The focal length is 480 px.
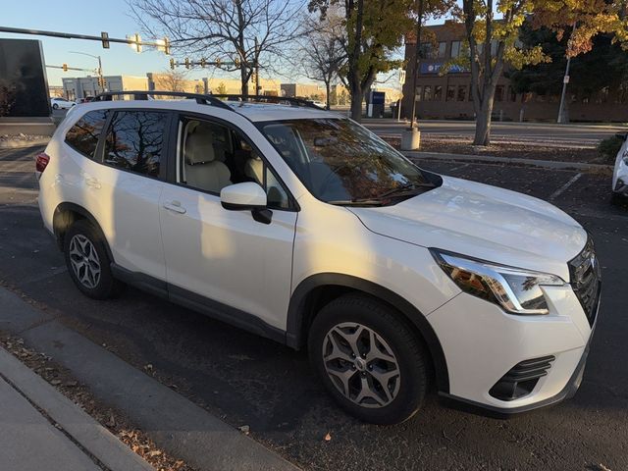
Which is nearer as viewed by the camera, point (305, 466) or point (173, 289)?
point (305, 466)

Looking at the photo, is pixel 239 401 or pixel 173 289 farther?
pixel 173 289

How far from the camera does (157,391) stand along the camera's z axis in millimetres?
2973

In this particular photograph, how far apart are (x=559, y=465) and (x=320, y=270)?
5.10ft

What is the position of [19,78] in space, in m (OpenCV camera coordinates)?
(-13.43, -7.13, 21.77)

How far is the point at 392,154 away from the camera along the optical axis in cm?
378

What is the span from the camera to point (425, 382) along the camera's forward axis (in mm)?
2414

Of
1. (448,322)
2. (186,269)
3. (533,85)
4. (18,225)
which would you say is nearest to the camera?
(448,322)

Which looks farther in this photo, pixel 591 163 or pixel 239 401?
pixel 591 163

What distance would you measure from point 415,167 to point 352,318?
1.79 meters

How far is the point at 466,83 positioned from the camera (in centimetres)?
4941

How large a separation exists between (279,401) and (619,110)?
48.1m

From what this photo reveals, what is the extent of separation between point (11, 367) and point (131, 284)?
38.7 inches

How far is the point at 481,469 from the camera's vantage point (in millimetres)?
2373

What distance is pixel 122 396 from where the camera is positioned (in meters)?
2.91

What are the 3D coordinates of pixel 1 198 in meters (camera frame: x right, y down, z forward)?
(-5.48, -0.64, 8.38)

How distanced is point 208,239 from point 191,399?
99 centimetres

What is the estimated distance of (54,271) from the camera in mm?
4984

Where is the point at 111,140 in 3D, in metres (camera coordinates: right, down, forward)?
(-1.65, -0.77, 3.90)

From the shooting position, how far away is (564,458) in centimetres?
245

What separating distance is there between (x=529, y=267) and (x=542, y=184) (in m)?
8.23

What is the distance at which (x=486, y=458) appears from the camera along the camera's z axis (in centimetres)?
245

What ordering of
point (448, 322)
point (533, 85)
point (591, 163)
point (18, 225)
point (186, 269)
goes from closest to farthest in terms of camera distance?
point (448, 322), point (186, 269), point (18, 225), point (591, 163), point (533, 85)
